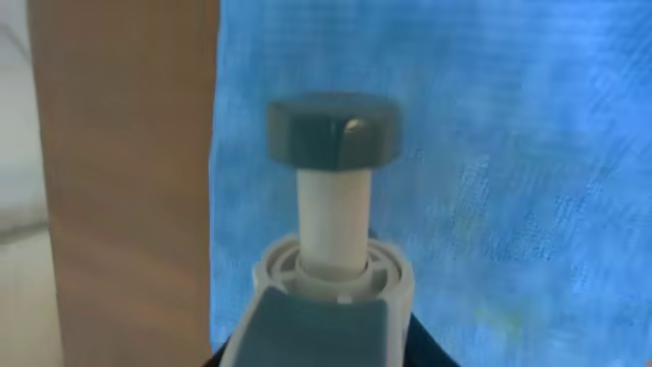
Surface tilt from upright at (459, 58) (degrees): 89 degrees
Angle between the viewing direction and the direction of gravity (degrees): 20 degrees
